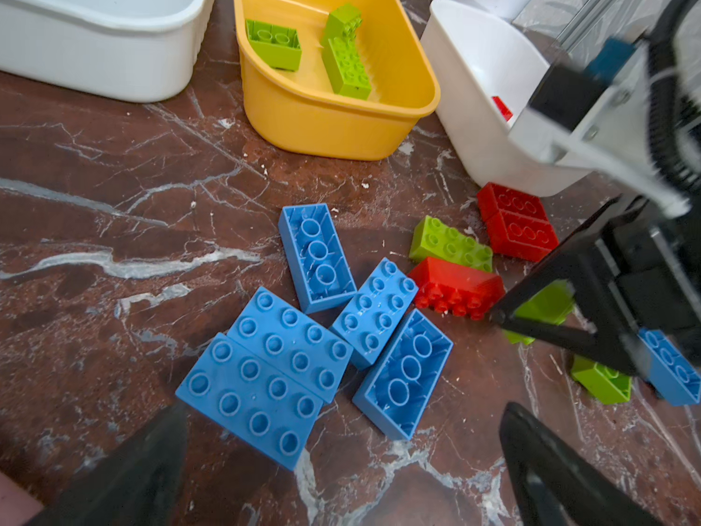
In the end effector frame, the vertical misalignment between the approach axis and the yellow tub @ column 311, row 121 is 5.9 cm up.
From the end effector fingertips to the blue brick @ column 320, row 270 it is 11.1 cm.
Measured from the fingertips, the lego @ column 367, row 322 is 9.9 cm away.
The distance separating the white tub @ column 99, row 30 from the fingertips is 22.9 cm.
From where the picture was taken, the yellow tub @ column 311, row 121 is about 22.8 cm away.
